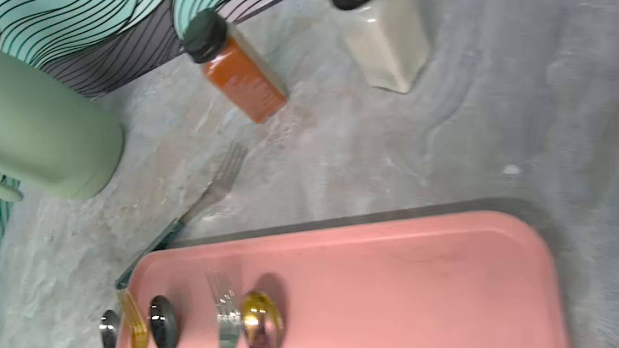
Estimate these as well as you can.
If a robot told to pick up whichever of the orange spice jar @ x=238, y=70 or the white jar @ x=380, y=26 is on the right grabbed the wrong one, which did it grab?
the orange spice jar
To switch this shot from landscape to portrait, suppose you rotate it a quarter turn to the left, counterclockwise. Would the white jar @ x=380, y=26 then sit below or above the orange spice jar @ x=238, y=70?
above
